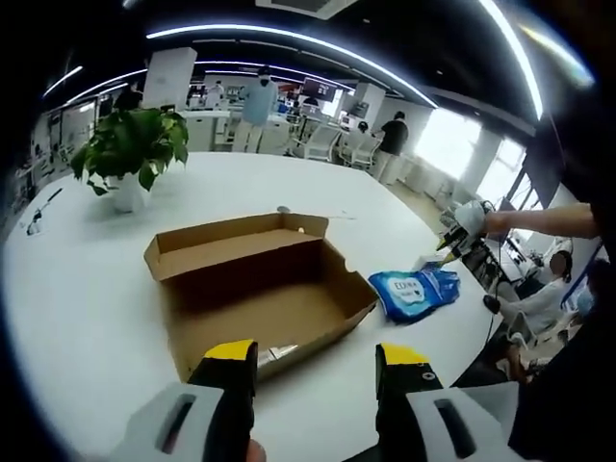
Prompt: Could you check if the spot at pixel (438, 363) is closer to the camera than 50 centimetres? Return a boolean.
Response: True

Prompt: Relative to the camera, is the spot at pixel (312, 284) farther off than the spot at pixel (346, 79)? Return a boolean.
Response: False

Prompt: is the spot at pixel (245, 291) nearer to camera compared to the spot at pixel (294, 81)
Return a boolean.
Response: True

Prompt: checking depth order, the spot at pixel (445, 195) or the spot at pixel (245, 179) nearer the camera?
Response: The spot at pixel (245, 179)

